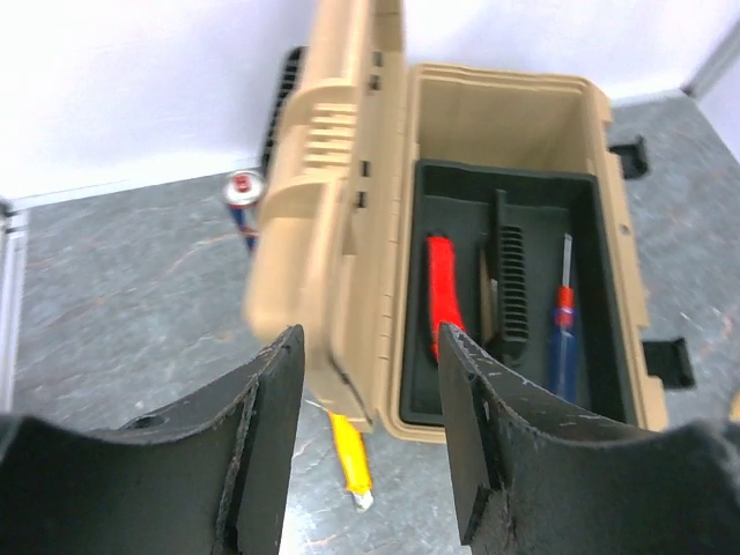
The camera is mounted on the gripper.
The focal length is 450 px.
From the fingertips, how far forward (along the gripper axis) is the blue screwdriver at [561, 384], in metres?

about 0.121 m

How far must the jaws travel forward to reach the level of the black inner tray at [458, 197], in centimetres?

about 33.2 cm

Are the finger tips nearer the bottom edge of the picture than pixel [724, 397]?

no

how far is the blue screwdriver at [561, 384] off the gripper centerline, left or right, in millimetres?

179 mm to the right

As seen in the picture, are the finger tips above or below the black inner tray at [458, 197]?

below

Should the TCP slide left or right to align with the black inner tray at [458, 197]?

right

